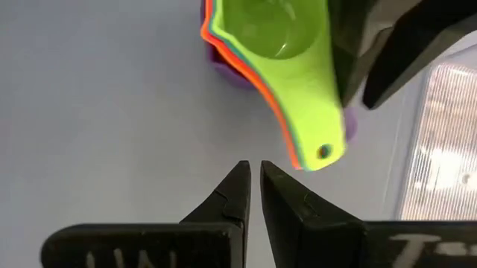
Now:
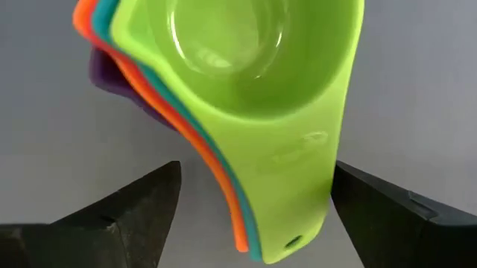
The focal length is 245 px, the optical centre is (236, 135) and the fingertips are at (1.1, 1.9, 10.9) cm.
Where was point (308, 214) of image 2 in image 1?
[326, 121]
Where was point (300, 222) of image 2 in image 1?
[322, 130]
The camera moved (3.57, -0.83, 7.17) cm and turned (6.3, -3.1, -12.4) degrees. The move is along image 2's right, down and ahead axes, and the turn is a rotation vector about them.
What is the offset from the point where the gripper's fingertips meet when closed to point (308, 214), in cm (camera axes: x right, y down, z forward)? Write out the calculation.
In image 1: (326, 121)
Lens distortion: small
Corrected for the turn = (326, 121) rotated by (-6.3, 3.1, 12.4) degrees = (340, 169)
Shift in y = 169 - 214 = -45 px
Pixels from centre = 169 - 135 = 34 px
Depth = (focal length * move down - pixels from centre * move ahead) / shift = (245 * (-0.83) - 34 * 7.17) / (-45) = (-203.35 - 243.78) / (-45) = -447.13 / (-45) = 9.9 cm
Right of the camera = (x - centre x) * depth / focal length = (308 - 236) * 9.9 / 245 = 2.9 cm
Down from the camera = (y - centre y) * depth / focal length = (214 - 135) * 9.9 / 245 = 3.2 cm
From the fingertips = (right, down, depth) - fingertips = (2.9, 3.2, 9.9) - (1.1, 1.9, 10.9) = (1.8, 1.3, -1.0) cm
Between the fingers? yes
